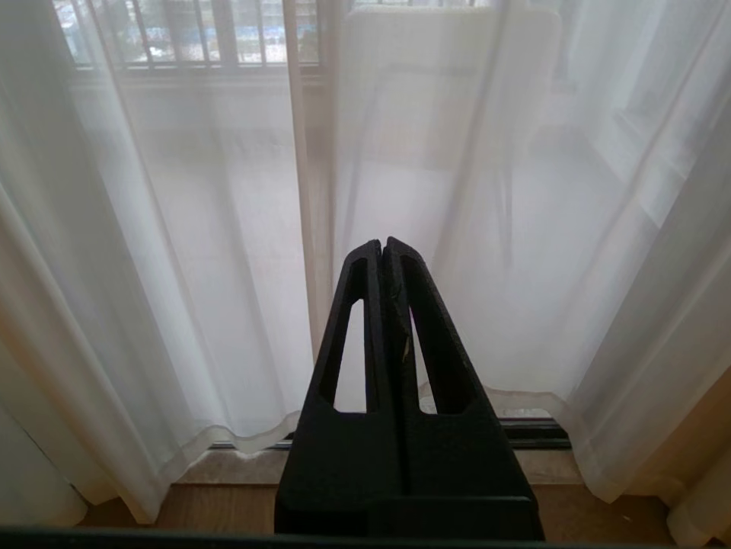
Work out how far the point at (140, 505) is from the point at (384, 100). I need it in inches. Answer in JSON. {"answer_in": 34.9}
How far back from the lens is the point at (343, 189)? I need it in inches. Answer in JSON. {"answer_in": 25.0}
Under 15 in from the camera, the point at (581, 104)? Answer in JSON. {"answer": false}
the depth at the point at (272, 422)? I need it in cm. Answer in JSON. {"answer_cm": 107.9}
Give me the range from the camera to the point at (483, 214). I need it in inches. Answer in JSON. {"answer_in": 28.5}
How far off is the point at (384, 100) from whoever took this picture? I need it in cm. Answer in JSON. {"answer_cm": 56.6}
